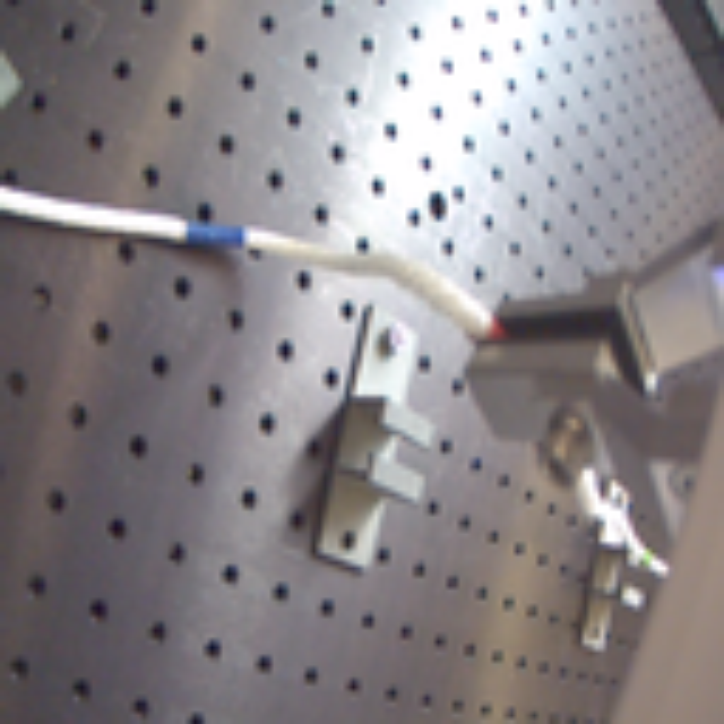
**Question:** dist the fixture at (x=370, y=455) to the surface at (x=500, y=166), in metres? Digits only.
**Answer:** 0.164

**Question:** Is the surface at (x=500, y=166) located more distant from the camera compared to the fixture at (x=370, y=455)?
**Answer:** Yes.

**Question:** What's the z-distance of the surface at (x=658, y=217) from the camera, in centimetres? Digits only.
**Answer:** 45.5

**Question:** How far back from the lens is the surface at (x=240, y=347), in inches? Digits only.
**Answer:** 9.3

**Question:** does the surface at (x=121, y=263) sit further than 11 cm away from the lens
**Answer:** Yes.

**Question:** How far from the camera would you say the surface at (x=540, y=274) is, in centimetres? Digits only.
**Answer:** 35.6

